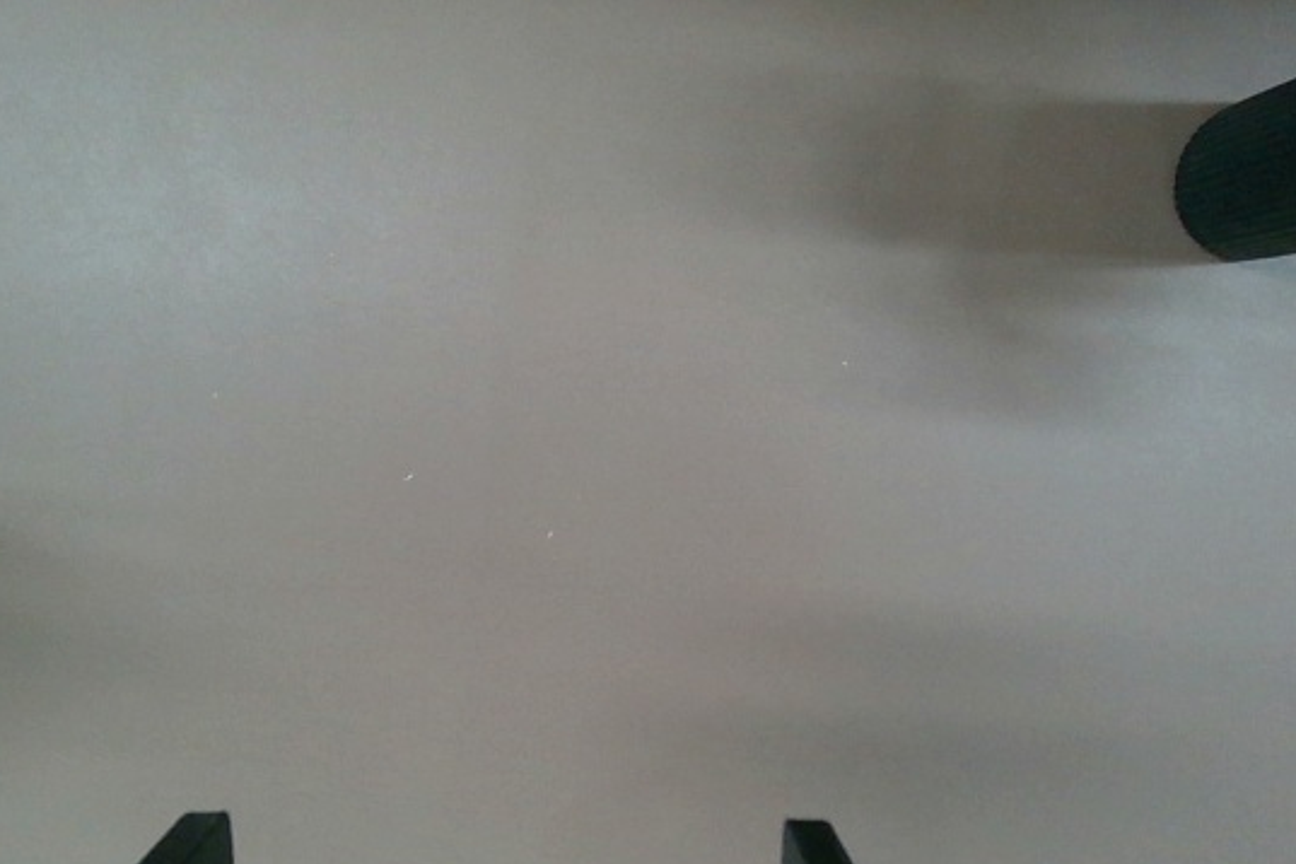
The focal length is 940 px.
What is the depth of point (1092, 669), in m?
0.621
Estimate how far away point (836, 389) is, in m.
0.591
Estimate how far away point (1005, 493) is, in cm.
60.2
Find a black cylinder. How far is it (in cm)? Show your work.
Pixel: (1261, 172)
Edge pixels: (1259, 95), (1259, 257)
Apparent size = 257 − 95 = 162 px
Physical size ≈ 8.9 cm
Distance = focal length × physical size / apparent size = 940 × 8.9 / 162 = 51.6 cm
